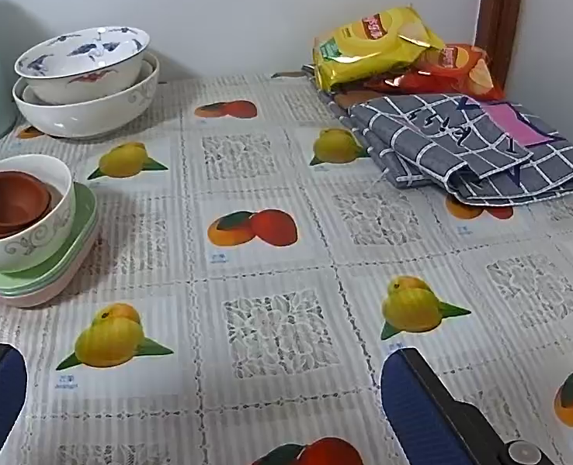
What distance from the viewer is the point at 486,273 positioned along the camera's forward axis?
0.414 metres

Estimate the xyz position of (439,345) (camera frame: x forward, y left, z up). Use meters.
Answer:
(0.355, -0.122, -0.087)

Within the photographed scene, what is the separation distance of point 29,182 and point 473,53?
0.594 m

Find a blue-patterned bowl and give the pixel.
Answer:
(91, 65)

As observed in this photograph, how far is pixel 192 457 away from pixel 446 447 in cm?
23.4

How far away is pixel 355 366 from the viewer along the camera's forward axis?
33.7cm

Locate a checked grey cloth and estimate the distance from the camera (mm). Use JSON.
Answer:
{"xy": [475, 150], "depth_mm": 515}

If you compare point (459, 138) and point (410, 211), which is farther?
point (459, 138)

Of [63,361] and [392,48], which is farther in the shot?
[392,48]

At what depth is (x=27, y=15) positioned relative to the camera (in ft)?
1.844

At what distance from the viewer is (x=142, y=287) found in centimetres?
38.1

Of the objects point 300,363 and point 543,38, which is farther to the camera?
point 543,38

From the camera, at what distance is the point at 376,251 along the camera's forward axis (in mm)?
429

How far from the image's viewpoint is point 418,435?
101 millimetres

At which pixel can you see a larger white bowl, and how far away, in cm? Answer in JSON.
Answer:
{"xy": [87, 115], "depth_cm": 49.6}

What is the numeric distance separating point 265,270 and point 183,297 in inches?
2.89

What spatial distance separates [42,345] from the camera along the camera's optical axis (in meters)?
0.329

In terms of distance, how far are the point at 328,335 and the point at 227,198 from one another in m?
0.184

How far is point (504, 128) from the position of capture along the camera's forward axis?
0.540 meters

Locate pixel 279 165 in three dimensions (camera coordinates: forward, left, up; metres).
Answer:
(0.520, 0.007, 0.073)
